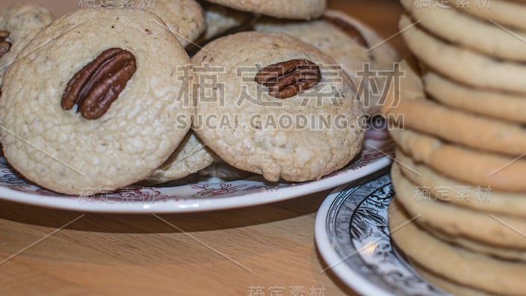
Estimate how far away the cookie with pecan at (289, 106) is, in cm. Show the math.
Edge pixels: (192, 116), (366, 116)
Actual span ≈ 6.3 cm
Span in pixels = 366 - 192 = 174 px
Focal length ≈ 1190 px
Depth = focal length * actual span / span in pixels = 1190 * 6.3 / 174 = 43.1 cm
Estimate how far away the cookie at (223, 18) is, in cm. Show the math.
Edge pixels: (204, 16), (251, 16)
Actual span ≈ 2.0 cm
Span in pixels = 251 - 204 = 47 px
Depth = focal length * actual span / span in pixels = 1190 * 2.0 / 47 = 50.6 cm
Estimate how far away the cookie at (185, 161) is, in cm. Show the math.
Edge pixels: (195, 134), (149, 184)
Actual span ≈ 2.4 cm
Span in pixels = sqrt((195 - 149)^2 + (184 - 134)^2) = 68 px
Depth = focal length * actual span / span in pixels = 1190 * 2.4 / 68 = 42.0 cm
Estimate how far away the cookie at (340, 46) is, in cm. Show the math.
Edge pixels: (256, 20), (379, 112)
Actual span ≈ 6.5 cm
Span in pixels = sqrt((379 - 256)^2 + (112 - 20)^2) = 154 px
Depth = focal length * actual span / span in pixels = 1190 * 6.5 / 154 = 50.2 cm
